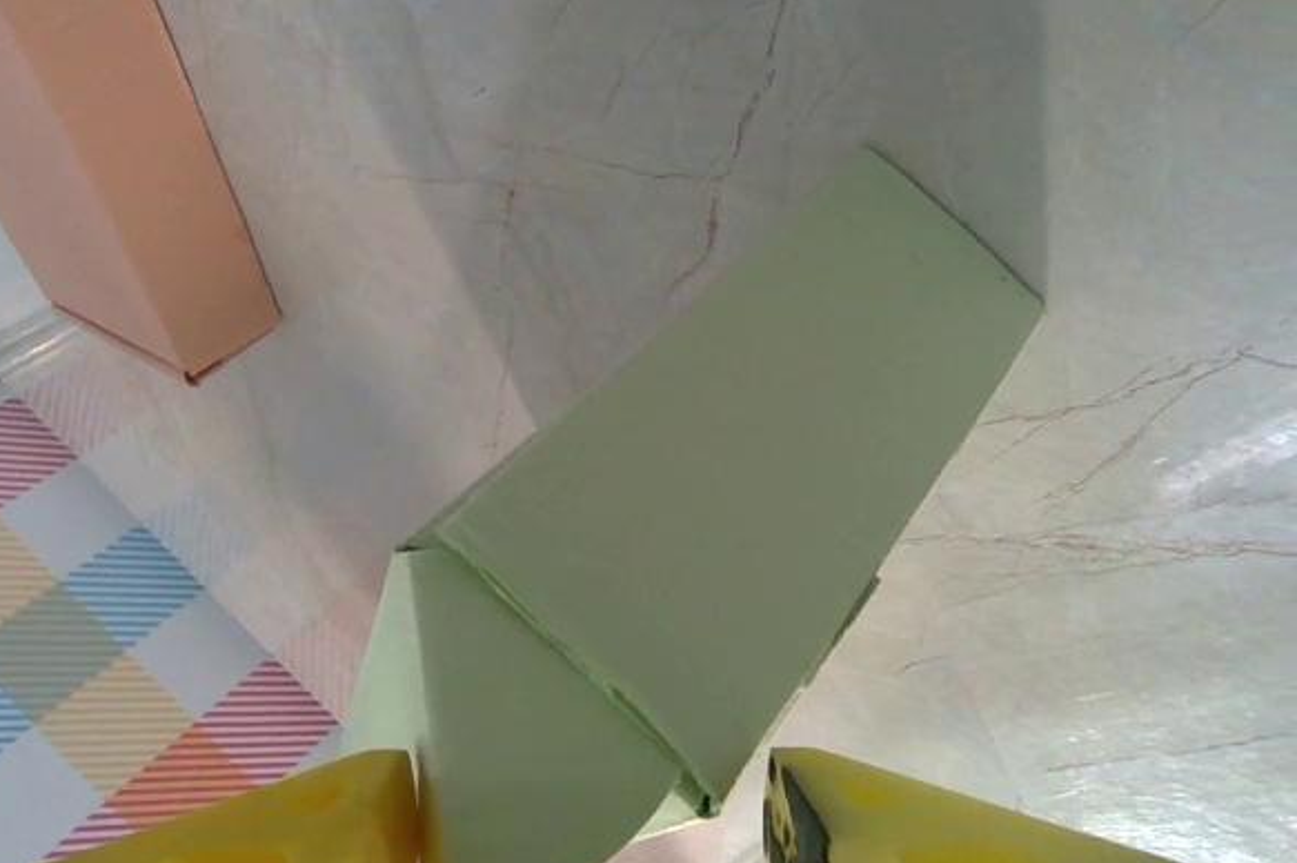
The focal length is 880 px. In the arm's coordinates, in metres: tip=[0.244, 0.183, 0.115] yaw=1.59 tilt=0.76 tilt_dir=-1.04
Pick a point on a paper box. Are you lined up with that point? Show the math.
Paper box: pixel (30, 36)
Going straight down, the gripper lands at: (977, 320)
Offset right in the picture: about -0.238 m
Offset up in the picture: about 0.009 m
Picture right, in the arm's axes = (cos(yaw), sin(yaw)) = (cos(1.59), sin(1.59)) = (-0.019, 1.000)
Picture up, in the arm's axes = (-sin(yaw), cos(yaw)) = (-1.000, -0.019)
Move = offset right * picture right + offset up * picture up = -0.238 * (-0.019, 1.000) + 0.009 * (-1.000, -0.019) = (-0.004, -0.238) m
Goal = tip + move = (0.244, 0.183) + (-0.004, -0.238) = (0.240, -0.055) m
Length of the move = sqrt((-0.004)^2 + (-0.238)^2) = 0.238 m
Lined up (within 0.02 m)? 0.238 >= 0.02, so no
